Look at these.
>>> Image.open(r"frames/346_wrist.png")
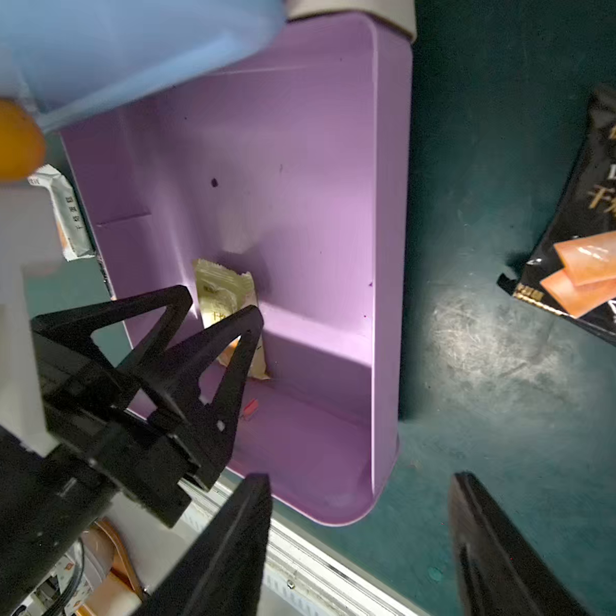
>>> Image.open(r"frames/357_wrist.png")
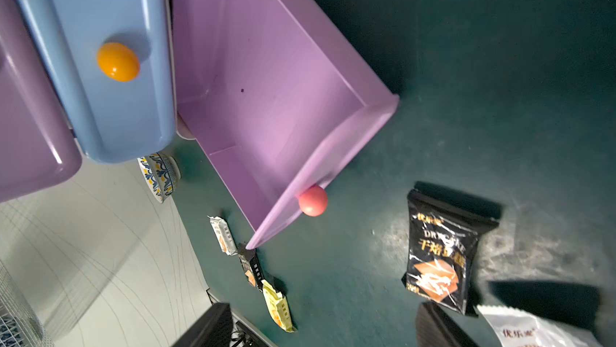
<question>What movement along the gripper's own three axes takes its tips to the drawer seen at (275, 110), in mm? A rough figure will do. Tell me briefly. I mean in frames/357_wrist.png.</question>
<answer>About 41 millimetres to the left, 38 millimetres up and 185 millimetres forward.</answer>
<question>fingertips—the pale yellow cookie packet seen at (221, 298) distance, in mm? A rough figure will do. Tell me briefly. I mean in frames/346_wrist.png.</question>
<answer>Distance is 164 millimetres.</answer>
